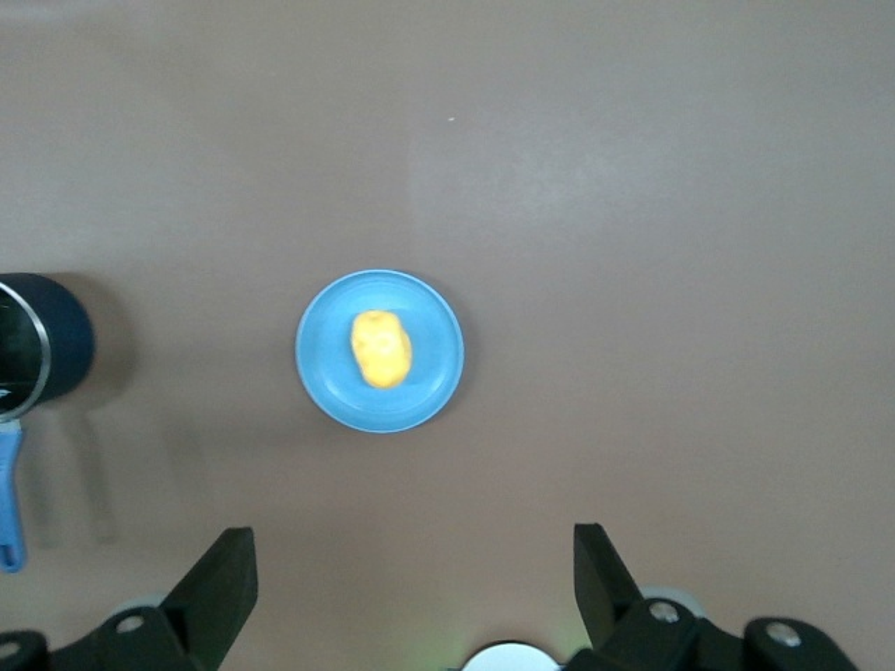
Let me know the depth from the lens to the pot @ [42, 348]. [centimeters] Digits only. 57.7
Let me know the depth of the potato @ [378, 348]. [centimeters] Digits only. 59.2
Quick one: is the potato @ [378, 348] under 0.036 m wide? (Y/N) N.
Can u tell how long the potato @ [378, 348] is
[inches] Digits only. 3.5
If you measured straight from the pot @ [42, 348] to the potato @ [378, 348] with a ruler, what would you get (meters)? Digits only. 0.361
